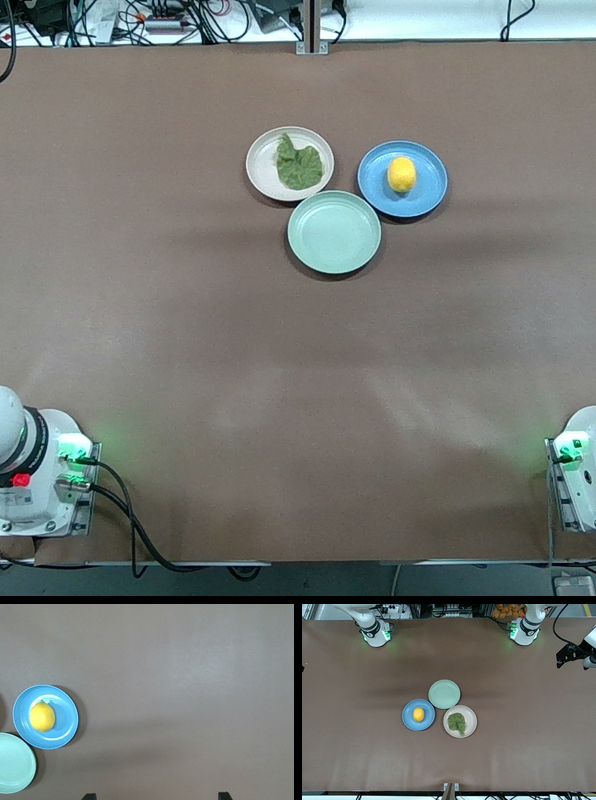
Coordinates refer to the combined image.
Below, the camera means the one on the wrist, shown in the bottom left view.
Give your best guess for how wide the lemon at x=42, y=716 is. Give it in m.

0.076 m

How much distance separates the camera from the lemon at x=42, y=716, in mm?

579 mm

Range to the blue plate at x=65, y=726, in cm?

63.5 cm

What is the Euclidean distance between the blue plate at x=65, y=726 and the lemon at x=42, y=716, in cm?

7.3 cm

